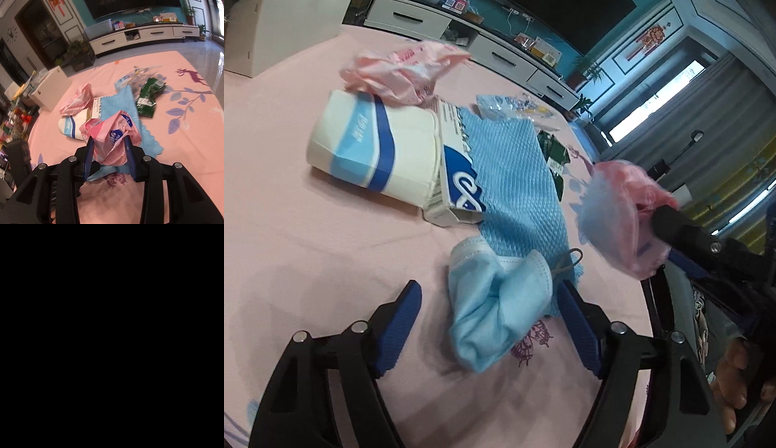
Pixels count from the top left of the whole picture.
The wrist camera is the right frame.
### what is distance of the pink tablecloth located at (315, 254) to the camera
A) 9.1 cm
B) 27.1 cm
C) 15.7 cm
A

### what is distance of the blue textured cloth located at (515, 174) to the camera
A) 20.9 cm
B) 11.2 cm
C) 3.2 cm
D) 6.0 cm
A

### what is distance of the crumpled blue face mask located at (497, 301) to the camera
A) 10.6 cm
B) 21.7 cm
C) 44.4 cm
A

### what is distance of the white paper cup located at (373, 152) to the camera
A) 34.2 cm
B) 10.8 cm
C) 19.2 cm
B

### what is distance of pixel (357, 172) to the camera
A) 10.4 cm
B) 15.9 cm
A

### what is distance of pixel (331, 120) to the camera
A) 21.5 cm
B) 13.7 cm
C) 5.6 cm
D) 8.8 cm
D

